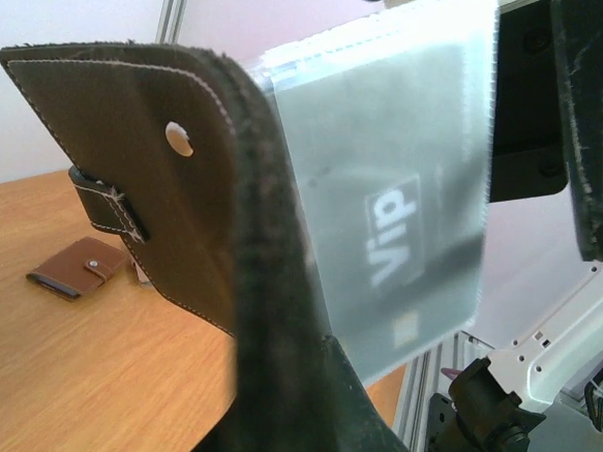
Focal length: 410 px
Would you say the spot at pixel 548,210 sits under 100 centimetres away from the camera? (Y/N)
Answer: Y
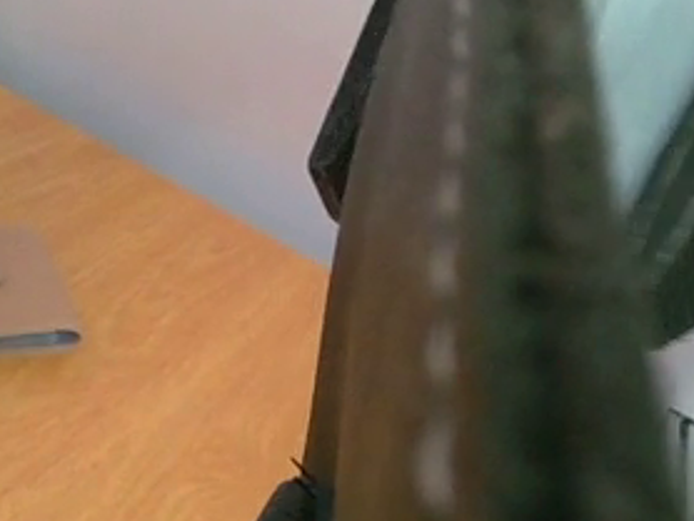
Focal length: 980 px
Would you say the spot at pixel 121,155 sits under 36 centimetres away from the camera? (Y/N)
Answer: N
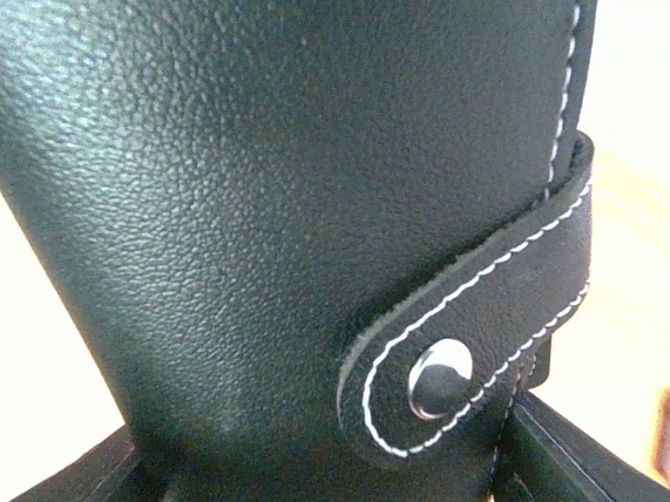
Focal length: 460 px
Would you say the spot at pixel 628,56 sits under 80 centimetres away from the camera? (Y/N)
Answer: Y
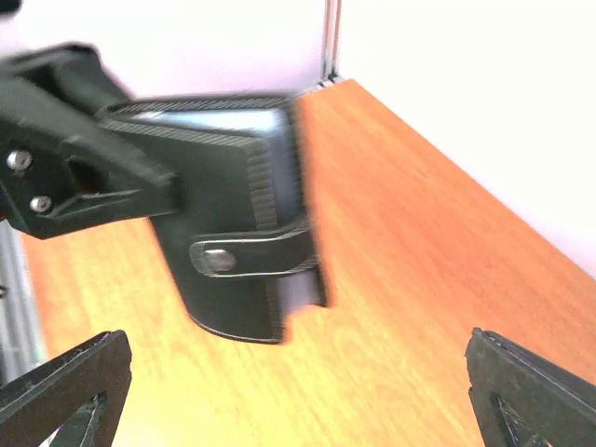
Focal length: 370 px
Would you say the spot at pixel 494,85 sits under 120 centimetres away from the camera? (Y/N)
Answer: Y
